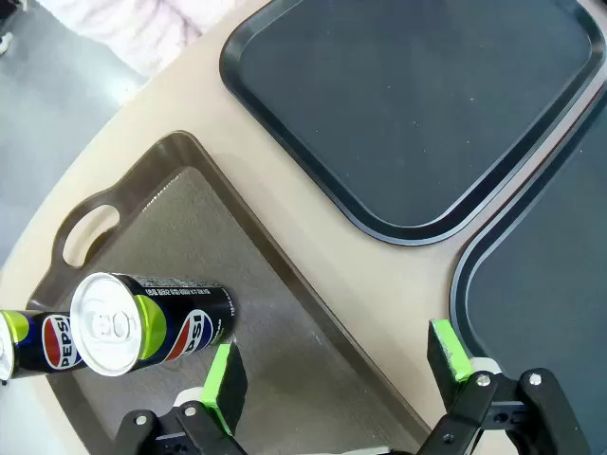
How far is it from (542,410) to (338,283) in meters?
0.18

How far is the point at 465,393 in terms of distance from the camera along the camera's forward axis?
0.273 ft

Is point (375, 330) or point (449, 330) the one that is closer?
point (449, 330)

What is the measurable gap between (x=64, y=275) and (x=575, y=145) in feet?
1.60

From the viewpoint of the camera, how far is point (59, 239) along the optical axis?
0.862 feet

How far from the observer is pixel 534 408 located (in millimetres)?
75

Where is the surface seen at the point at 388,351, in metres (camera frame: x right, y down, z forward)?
(0.056, 0.076, 0.233)

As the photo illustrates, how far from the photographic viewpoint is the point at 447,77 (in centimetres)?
24.3

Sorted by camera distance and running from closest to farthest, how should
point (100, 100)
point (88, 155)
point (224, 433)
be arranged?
point (224, 433) < point (88, 155) < point (100, 100)

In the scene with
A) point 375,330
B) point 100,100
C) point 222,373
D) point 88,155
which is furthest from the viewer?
point 100,100

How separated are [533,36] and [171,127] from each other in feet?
1.16

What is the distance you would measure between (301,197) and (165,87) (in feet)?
0.60

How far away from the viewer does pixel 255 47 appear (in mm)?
276

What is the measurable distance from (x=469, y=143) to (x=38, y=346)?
0.35m

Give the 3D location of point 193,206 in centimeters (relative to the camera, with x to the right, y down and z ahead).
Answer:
(-9.5, -3.2, 26.9)

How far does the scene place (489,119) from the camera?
0.767 ft

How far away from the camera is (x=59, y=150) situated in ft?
3.67

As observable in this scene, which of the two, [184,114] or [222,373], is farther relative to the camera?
[184,114]

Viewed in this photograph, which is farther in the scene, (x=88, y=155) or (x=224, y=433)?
(x=88, y=155)

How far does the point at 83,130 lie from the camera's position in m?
1.10

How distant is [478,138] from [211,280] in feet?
0.77

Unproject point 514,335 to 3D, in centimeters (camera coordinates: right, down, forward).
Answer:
(15.0, 6.6, 21.5)

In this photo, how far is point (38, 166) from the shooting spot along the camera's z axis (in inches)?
44.47
